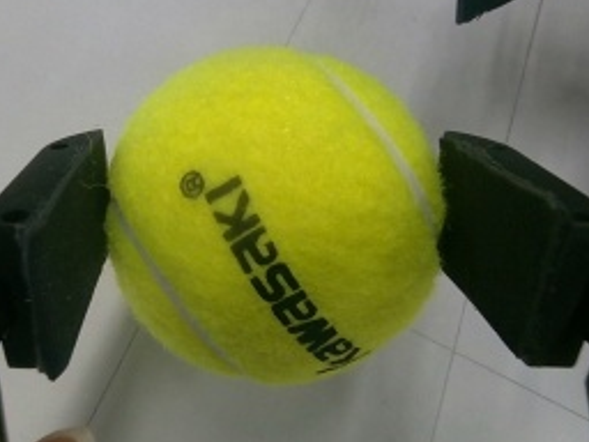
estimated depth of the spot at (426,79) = 20.4 cm
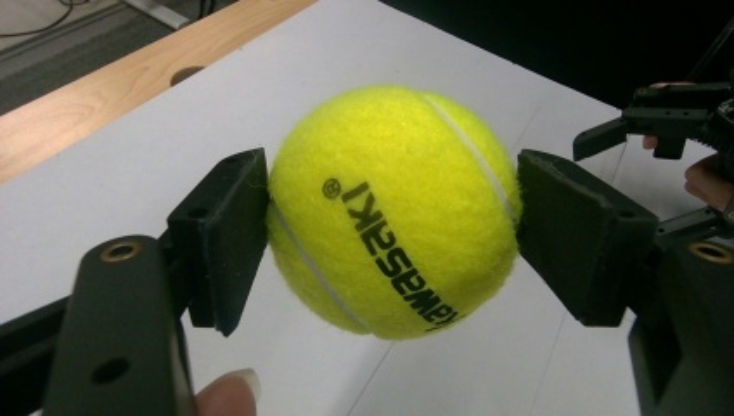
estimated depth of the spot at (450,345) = 24.8 cm
